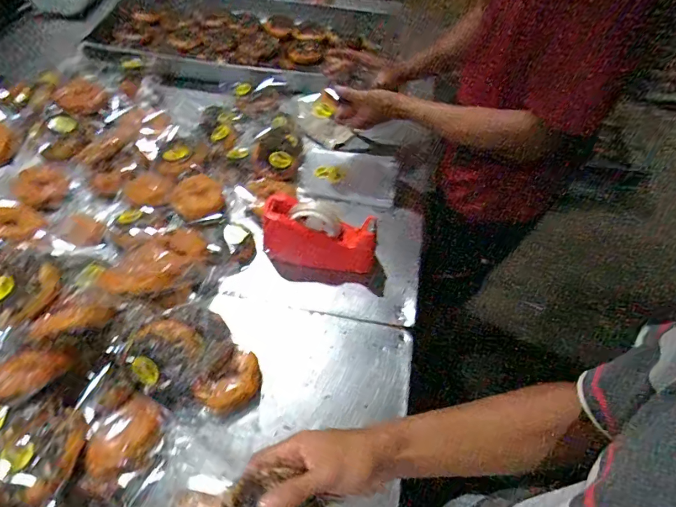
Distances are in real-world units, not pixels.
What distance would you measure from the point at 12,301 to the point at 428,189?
2.374 feet

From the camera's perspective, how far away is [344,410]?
0.641 metres

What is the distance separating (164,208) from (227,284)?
186mm

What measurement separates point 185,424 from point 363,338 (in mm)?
296

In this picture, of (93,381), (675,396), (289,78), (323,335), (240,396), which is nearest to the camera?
(675,396)

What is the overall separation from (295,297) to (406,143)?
0.377m

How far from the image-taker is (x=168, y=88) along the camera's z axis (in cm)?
107.2

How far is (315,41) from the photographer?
3.968 ft

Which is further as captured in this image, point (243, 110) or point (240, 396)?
point (243, 110)

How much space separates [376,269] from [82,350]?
1.498 feet

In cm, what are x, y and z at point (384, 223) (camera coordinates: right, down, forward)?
(9.2, -5.9, 86.3)

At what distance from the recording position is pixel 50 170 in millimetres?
881

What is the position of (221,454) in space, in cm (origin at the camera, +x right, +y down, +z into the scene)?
(-15.9, 27.5, 60.2)

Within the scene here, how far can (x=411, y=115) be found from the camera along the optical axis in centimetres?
79.5

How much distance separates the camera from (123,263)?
0.703m

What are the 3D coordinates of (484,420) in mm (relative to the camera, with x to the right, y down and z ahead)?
(151, 173, 454)

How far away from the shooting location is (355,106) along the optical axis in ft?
2.774

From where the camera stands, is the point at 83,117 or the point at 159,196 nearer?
the point at 159,196

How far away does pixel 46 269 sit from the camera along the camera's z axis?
1.987 feet

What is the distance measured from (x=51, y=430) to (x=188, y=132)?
2.035 feet

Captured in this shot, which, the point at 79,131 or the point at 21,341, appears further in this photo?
the point at 79,131

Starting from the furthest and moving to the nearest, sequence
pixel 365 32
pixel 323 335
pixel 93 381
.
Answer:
pixel 365 32, pixel 323 335, pixel 93 381

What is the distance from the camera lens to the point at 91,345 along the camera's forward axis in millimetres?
574
